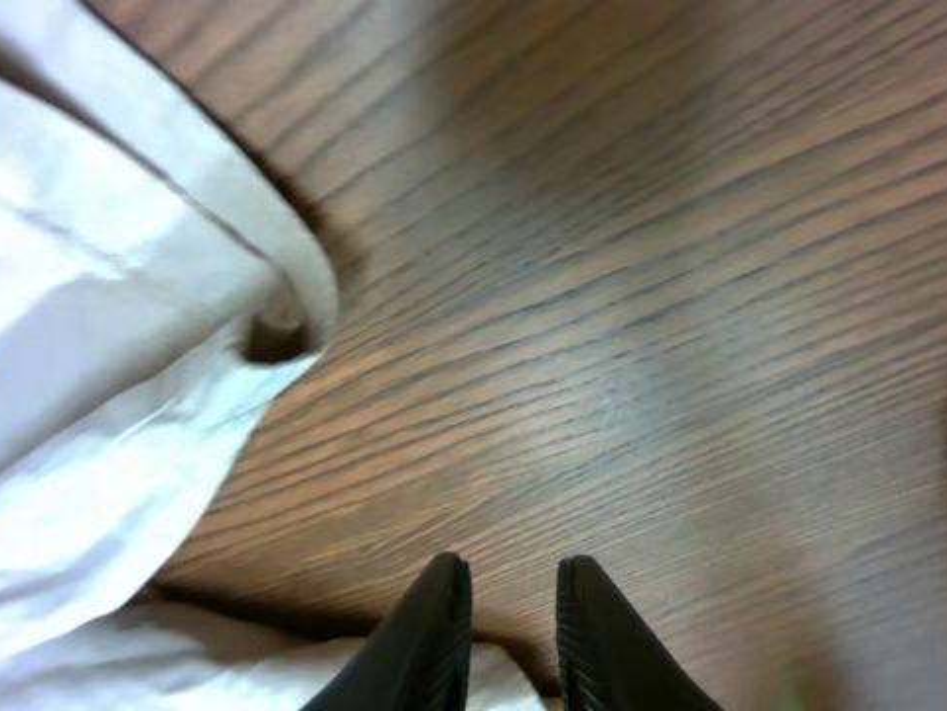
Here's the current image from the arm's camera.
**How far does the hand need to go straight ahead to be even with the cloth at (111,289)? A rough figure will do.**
11 cm

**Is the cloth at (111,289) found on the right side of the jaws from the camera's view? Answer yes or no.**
No

